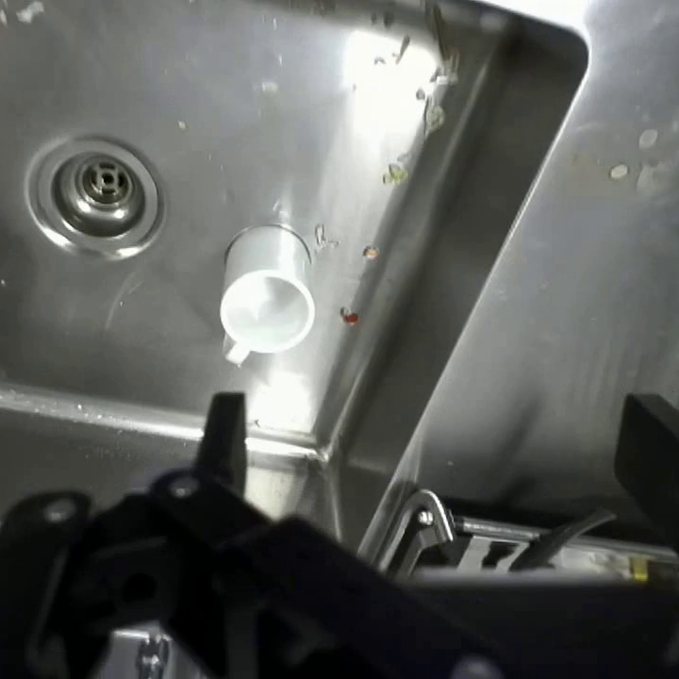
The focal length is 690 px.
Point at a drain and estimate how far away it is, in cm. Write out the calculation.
Location: (91, 185)
Opposite edges: (29, 198), (159, 198)
Size in the image = 159 − 29 = 130 px
Actual size ≈ 12.0 cm
Distance = focal length × actual size / size in the image = 690 × 12.0 / 130 = 63.7 cm
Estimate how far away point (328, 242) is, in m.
0.679
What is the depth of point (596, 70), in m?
0.446
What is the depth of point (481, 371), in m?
0.571
